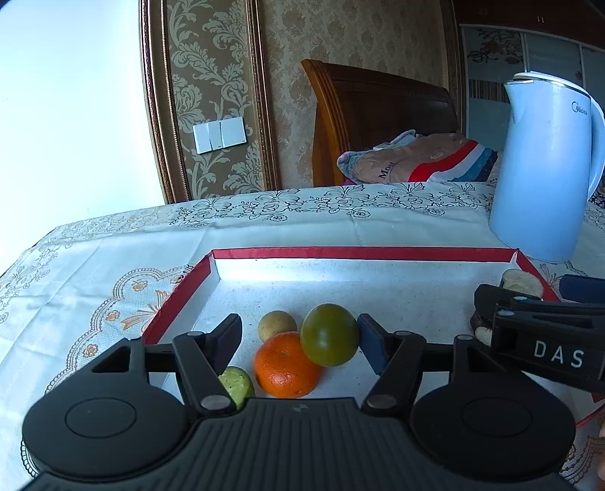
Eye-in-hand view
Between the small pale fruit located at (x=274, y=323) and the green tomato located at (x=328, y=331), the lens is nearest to the green tomato.
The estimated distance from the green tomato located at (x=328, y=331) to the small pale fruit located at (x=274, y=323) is three inches.
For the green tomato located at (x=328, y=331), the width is one inch.
